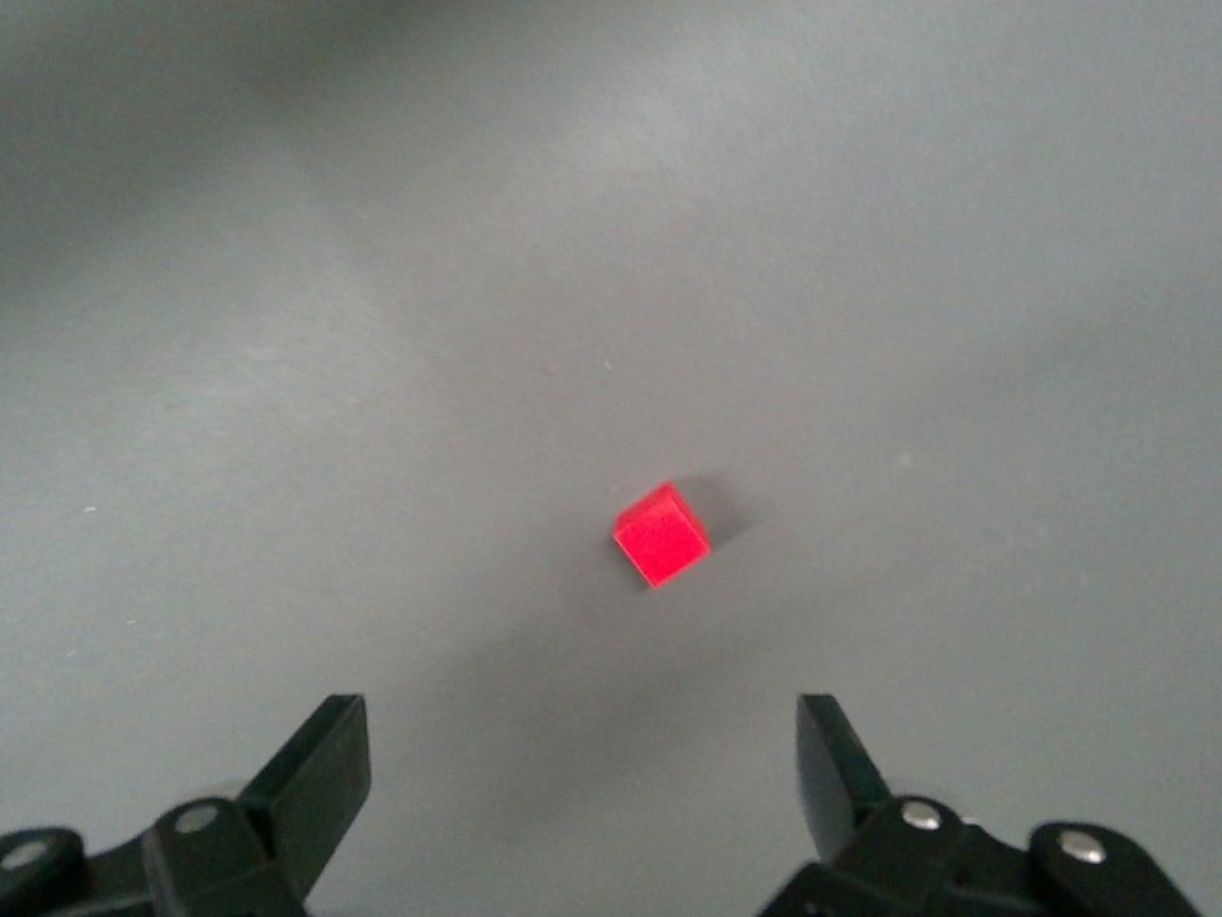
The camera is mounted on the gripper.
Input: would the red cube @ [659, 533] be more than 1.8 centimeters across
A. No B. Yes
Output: B.
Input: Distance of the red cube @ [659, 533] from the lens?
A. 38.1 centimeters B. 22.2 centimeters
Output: A.
